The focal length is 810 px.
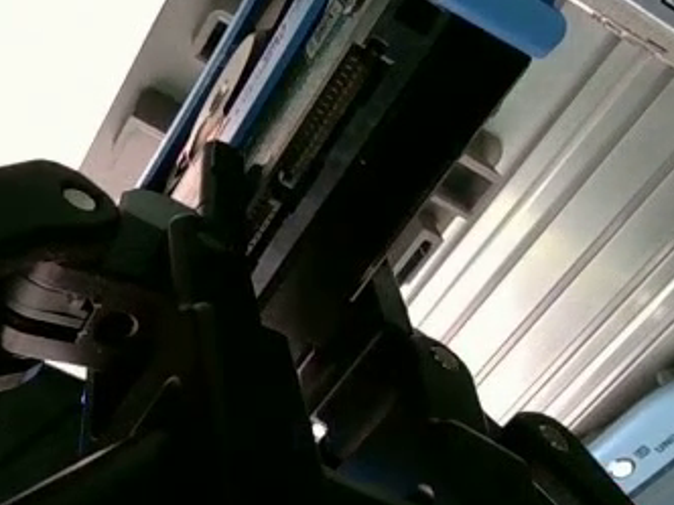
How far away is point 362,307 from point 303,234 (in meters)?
0.02

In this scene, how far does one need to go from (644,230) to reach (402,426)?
1.445 feet

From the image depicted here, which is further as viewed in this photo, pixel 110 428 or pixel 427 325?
pixel 427 325

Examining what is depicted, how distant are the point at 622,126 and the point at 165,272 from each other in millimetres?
426

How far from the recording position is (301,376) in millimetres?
132

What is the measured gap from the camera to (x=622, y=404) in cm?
57.9

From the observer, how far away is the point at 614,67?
46.9 cm

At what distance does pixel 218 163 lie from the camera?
14.2 centimetres

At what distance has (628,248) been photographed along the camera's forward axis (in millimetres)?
523

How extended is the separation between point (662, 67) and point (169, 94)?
0.27 metres

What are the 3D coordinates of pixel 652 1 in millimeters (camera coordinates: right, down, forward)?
(101, -81, 279)

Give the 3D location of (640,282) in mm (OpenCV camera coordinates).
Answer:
(188, 20, 536)

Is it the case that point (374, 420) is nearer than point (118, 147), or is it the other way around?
point (374, 420)

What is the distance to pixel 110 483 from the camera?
7.6 cm

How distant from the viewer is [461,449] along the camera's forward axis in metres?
0.10

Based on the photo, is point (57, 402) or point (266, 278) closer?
point (266, 278)

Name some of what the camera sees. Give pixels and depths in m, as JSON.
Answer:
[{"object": "disk", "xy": [386, 45], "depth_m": 0.125}]

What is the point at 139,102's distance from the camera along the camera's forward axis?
426 millimetres
